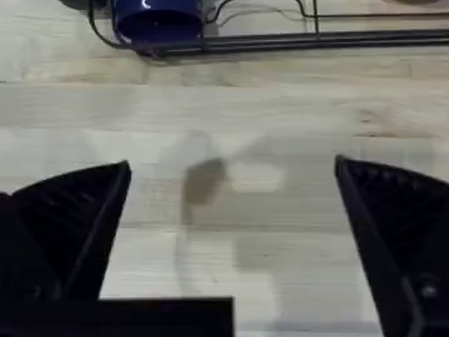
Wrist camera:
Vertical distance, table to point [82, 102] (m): 0.000
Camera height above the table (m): 0.427
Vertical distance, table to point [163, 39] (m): 0.044
